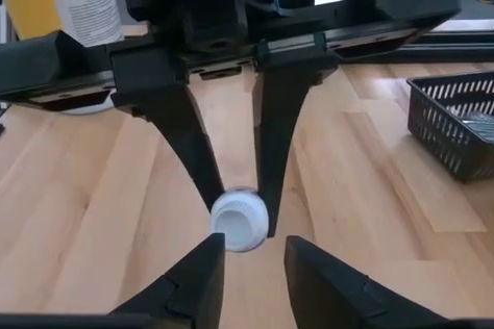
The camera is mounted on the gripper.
From fingertips to the cap at pixel x=241, y=220, what's the distance? Answer: 21 millimeters
